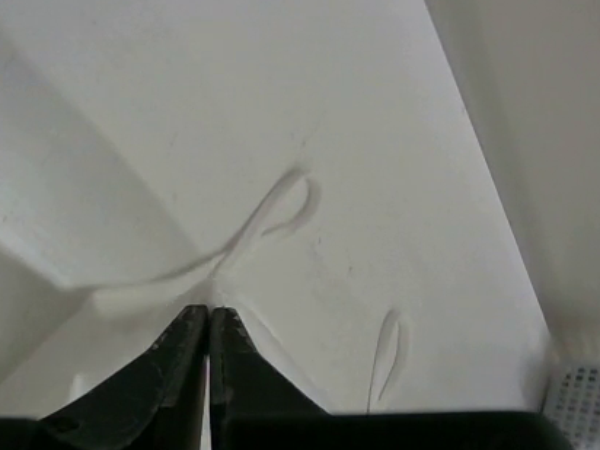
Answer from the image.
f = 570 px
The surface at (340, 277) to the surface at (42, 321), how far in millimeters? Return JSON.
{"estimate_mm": 199}

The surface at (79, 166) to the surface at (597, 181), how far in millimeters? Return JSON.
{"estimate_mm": 487}

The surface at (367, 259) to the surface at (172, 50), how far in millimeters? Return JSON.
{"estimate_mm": 197}

